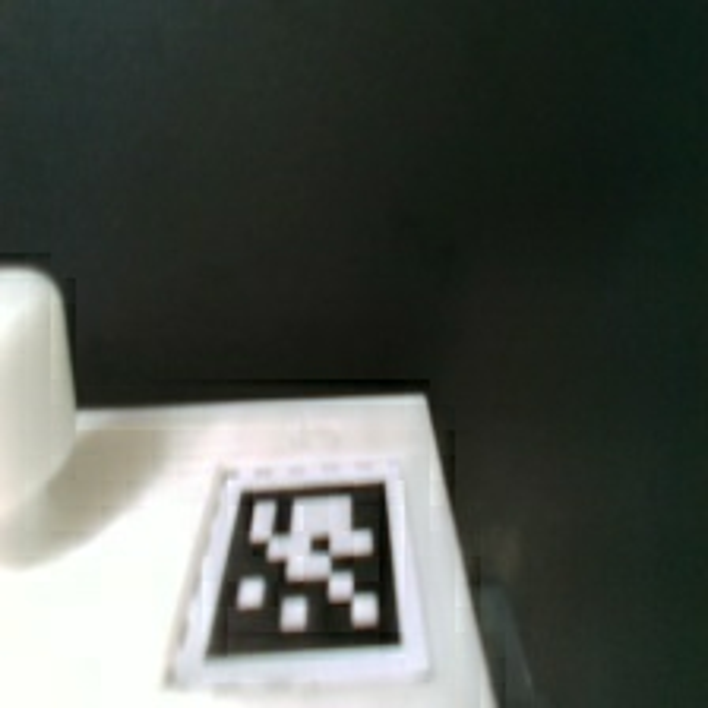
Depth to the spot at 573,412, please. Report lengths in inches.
4.3 inches.

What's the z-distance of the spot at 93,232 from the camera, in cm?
9.4 centimeters.

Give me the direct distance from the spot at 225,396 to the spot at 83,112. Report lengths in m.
0.039 meters.

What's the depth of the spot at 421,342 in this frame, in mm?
103 millimeters.

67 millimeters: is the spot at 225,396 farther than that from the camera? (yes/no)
Yes.

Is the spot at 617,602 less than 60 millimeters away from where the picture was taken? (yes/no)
No.

